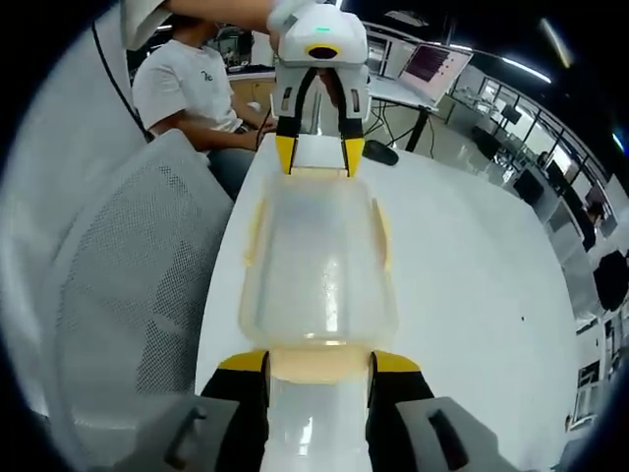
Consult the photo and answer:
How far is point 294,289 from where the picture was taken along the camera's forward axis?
0.193 meters

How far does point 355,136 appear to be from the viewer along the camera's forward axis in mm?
186

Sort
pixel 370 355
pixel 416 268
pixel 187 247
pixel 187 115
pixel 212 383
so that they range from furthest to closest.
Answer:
pixel 187 115
pixel 416 268
pixel 187 247
pixel 370 355
pixel 212 383

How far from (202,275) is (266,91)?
1712 mm

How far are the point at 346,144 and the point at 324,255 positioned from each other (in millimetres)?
117

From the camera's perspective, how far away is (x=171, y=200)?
0.216 m

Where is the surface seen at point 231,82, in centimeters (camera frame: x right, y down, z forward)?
(-69.9, -140.2, 118.4)

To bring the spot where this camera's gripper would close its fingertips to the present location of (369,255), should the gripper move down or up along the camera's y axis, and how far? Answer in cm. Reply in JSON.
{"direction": "up", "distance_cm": 5.1}

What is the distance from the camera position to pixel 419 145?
7.378 feet

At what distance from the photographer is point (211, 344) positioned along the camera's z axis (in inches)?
8.13

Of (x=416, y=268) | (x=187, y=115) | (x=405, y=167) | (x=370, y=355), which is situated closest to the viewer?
(x=370, y=355)

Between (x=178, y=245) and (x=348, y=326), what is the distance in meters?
0.229

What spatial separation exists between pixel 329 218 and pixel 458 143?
418.0cm

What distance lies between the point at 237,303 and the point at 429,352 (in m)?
0.263

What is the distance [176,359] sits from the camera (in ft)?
0.617

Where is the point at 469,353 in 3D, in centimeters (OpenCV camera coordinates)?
(23.5, 15.8, 22.3)

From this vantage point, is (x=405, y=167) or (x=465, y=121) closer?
(x=405, y=167)

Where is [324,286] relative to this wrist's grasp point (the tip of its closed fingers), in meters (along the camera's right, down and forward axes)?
(-0.003, -0.021, 0.067)

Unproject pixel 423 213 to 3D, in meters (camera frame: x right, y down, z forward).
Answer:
(0.213, -0.073, 0.367)

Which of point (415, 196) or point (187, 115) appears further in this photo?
point (187, 115)

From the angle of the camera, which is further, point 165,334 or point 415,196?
point 415,196

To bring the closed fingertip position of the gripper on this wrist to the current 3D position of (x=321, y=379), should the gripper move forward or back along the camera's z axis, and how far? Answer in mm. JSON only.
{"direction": "back", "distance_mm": 22}

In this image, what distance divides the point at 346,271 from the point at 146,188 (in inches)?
9.94

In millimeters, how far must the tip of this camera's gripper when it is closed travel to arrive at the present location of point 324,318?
53

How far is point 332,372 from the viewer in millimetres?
107

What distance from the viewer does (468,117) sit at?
9.311 feet

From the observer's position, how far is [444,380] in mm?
203
